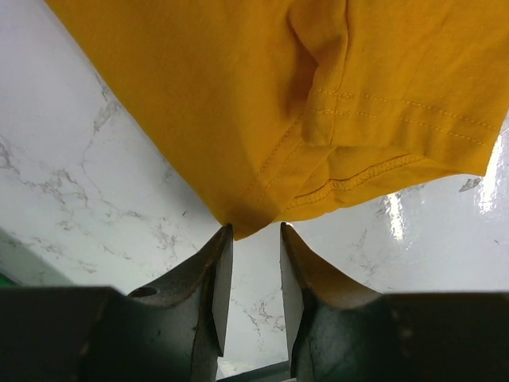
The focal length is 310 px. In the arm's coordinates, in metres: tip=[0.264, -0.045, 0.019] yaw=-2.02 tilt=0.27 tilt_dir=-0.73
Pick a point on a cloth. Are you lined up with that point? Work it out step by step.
Cloth: pixel (294, 109)
Spot straight below the gripper: (255, 230)
Gap right in the picture ~ 0.016 m
Gap up in the picture ~ 0.060 m
Picture right, in the arm's axes = (cos(yaw), sin(yaw)) = (cos(-2.02), sin(-2.02)) = (-0.434, -0.901)
Picture up, in the arm's axes = (-sin(yaw), cos(yaw)) = (0.901, -0.434)
Move = gap right * picture right + gap up * picture up = 0.016 * (-0.434, -0.901) + 0.060 * (0.901, -0.434) = (0.047, -0.040) m
New position = tip + move = (0.264, -0.045) + (0.047, -0.040) = (0.311, -0.085) m
Distance to move = sqrt(0.047**2 + (-0.040)**2) = 0.062 m
Lined up (within 0.02 m)? 0.062 >= 0.02, so no
